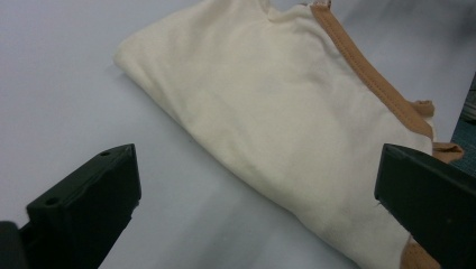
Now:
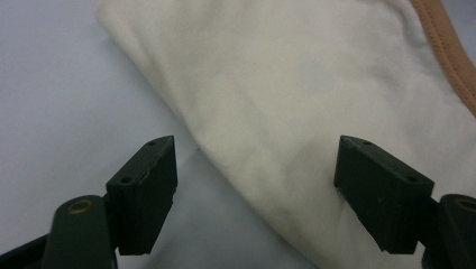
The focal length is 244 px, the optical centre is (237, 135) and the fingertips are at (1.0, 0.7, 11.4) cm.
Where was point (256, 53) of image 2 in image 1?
[226, 73]
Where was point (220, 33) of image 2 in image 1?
[200, 62]
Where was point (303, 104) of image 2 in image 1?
[262, 103]
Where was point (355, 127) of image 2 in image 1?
[298, 112]
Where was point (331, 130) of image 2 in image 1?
[282, 115]
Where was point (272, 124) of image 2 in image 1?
[240, 116]
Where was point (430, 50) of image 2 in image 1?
[343, 59]
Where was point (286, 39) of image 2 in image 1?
[247, 62]
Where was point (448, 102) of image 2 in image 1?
[361, 91]
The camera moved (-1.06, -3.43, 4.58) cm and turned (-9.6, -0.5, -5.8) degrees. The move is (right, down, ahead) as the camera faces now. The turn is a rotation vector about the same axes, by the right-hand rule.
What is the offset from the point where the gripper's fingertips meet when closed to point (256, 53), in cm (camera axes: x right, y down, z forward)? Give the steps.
Same point in image 1: (226, 73)
Lens distortion: small
With the camera's turn undone = (226, 73) rotated by (9.6, 0.5, 5.8) degrees = (236, 26)
Disparity in y = 26 - 53 = -27 px
Pixels from centre = 26 - 135 = -109 px
Depth = (focal length · move down - pixels from centre · move ahead) / disparity = (244 · (-3.43) - (-109) · 4.58) / (-27) = (-836.92 - (-499.22)) / (-27) = -337.7 / (-27) = 12.5 cm
Right of the camera = (x - centre x) · depth / focal length = (256 - 237) · 12.5 / 244 = 1.0 cm
Down from the camera = (y - centre y) · depth / focal length = (53 - 135) · 12.5 / 244 = -4.2 cm
From the fingertips = (right, down, depth) - fingertips = (1.0, -4.2, 12.5) - (1.0, 0.7, 11.4) = (0.0, -4.9, 1.1) cm
Is that point where the fingertips would close? no
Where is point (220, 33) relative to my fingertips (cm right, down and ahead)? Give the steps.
Same point in image 1: (200, 62)
Lens distortion: small
With the camera's turn undone = (200, 62) rotated by (9.6, 0.5, 5.8) degrees = (210, 11)
Disparity in y = 11 - 33 = -22 px
Pixels from centre = 11 - 135 = -124 px
Depth = (focal length · move down - pixels from centre · move ahead) / disparity = (244 · (-3.43) - (-124) · 4.58) / (-22) = (-836.92 - (-567.92)) / (-22) = -269 / (-22) = 12.2 cm
Right of the camera = (x - centre x) · depth / focal length = (220 - 237) · 12.2 / 244 = -0.8 cm
Down from the camera = (y - centre y) · depth / focal length = (33 - 135) · 12.2 / 244 = -5.1 cm
From the fingertips = (right, down, depth) - fingertips = (-0.8, -5.1, 12.2) - (1.0, 0.7, 11.4) = (-1.8, -5.8, 0.8) cm
Is that point where the fingertips would close? no
